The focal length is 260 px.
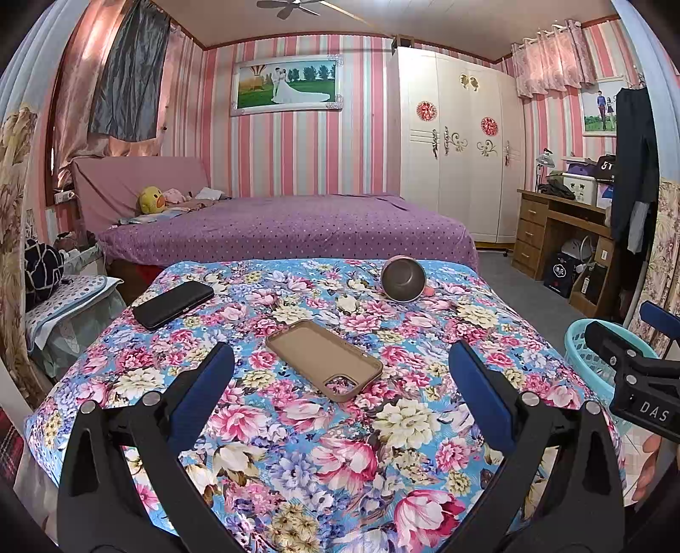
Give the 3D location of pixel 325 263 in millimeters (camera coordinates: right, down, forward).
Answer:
(-30, -16, 572)

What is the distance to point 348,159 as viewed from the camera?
2.873m

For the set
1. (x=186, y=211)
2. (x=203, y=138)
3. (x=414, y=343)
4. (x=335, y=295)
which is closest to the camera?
(x=414, y=343)

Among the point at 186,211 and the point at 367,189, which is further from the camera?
the point at 367,189

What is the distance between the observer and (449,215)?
8.249ft

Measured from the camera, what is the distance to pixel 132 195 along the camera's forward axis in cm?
148.0

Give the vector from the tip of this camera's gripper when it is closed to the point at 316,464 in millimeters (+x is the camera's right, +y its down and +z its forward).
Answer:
(-19, 123, 41)

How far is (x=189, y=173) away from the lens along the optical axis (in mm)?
2407

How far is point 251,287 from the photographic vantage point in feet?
1.578

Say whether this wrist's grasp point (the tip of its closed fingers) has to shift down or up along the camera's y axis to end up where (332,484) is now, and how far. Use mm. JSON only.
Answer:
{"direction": "down", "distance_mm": 130}

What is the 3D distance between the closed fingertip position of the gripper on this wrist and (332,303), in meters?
0.316

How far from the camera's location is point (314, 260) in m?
0.593

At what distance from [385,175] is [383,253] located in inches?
83.50

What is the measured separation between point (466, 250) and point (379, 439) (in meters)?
1.130

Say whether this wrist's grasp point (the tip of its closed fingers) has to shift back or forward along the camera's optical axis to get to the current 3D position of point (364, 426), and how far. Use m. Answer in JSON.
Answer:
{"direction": "forward", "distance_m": 0.077}

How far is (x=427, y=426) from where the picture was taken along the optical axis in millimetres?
205

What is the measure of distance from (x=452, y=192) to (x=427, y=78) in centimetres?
123.9

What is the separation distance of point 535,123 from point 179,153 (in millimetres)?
4034

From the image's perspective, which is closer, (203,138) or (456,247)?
(456,247)

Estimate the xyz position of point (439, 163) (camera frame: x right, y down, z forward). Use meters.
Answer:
(0.988, -1.068, 2.329)

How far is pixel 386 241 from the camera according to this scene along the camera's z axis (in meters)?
1.132

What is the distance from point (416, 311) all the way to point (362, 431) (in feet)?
0.811

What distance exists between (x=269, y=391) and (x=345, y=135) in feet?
9.966

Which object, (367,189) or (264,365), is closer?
(264,365)

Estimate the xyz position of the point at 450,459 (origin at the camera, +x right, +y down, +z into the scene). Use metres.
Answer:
(0.096, 0.162, 0.169)

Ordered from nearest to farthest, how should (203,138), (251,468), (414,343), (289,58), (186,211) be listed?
(251,468)
(414,343)
(186,211)
(289,58)
(203,138)

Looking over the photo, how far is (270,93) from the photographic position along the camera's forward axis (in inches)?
99.06
